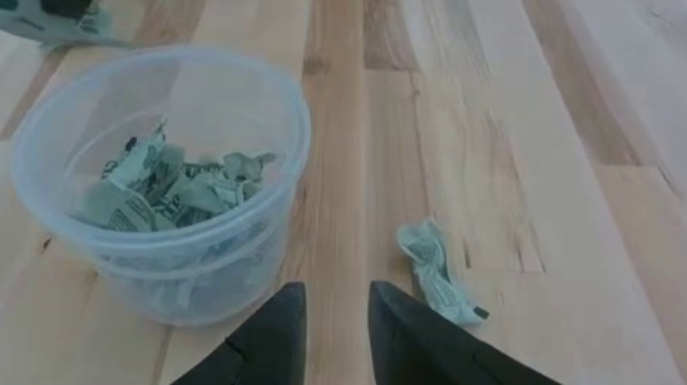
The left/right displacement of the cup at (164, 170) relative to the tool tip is 6.3 cm to the left.
